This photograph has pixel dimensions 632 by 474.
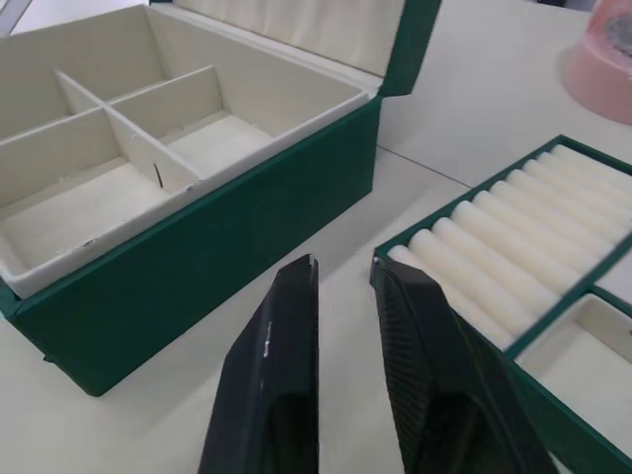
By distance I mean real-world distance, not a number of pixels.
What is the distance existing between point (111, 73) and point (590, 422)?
346mm

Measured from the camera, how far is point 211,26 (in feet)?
0.835

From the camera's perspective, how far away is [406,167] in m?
0.243

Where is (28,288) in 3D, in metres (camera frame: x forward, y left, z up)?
(0.108, 0.080, -0.014)

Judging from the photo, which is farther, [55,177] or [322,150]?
[55,177]

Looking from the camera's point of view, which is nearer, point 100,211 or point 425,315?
point 425,315

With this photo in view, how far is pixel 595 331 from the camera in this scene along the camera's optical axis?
158 millimetres

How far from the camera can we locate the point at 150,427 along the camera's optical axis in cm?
13.8

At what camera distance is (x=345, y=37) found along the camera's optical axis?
20.9cm

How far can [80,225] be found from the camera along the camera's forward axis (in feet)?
0.671

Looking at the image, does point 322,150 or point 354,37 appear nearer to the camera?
point 322,150

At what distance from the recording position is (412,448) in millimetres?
68

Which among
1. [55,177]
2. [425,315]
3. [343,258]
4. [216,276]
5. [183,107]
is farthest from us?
[183,107]

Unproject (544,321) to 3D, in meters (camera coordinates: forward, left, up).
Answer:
(0.143, -0.086, -0.031)

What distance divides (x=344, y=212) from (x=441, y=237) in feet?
0.190

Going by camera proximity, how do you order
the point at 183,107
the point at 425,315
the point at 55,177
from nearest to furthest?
1. the point at 425,315
2. the point at 55,177
3. the point at 183,107

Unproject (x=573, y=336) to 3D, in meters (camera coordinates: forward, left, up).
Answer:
(0.160, -0.108, -0.040)

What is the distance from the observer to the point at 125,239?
12.0 centimetres

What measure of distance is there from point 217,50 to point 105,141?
0.094 metres

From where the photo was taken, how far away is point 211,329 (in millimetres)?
166

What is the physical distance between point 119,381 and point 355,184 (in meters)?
0.140

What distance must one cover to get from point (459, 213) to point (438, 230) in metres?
0.016

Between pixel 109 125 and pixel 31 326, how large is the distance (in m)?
0.151
